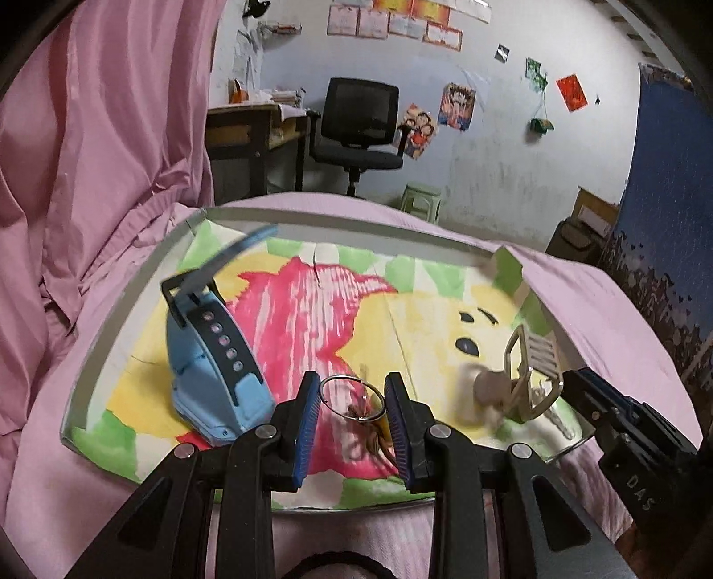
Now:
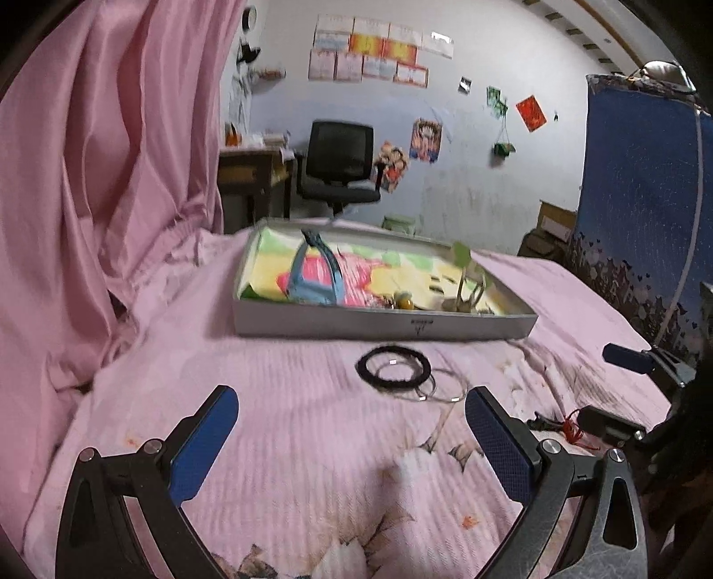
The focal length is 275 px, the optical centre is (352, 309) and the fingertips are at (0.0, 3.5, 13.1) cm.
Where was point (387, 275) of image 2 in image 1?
[387, 311]
